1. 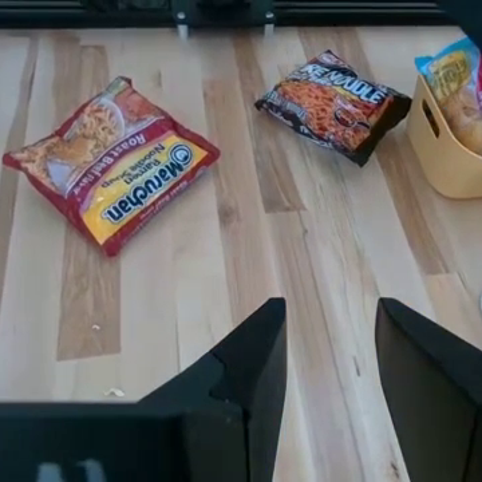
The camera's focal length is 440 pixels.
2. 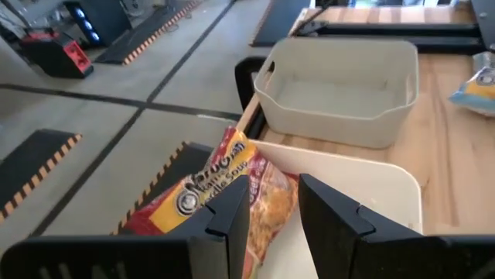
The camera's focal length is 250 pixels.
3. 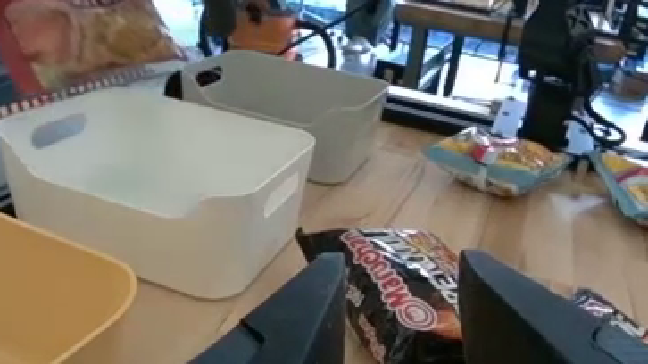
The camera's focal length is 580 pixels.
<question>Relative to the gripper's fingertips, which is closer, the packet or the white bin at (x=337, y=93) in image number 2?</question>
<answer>packet</answer>
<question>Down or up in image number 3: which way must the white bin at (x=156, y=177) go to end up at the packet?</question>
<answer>down</answer>
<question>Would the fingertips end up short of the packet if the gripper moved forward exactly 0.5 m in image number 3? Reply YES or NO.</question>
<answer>NO</answer>
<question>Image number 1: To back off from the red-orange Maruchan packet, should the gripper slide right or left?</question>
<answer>right</answer>
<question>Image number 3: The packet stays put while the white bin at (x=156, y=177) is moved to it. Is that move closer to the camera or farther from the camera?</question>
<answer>closer</answer>
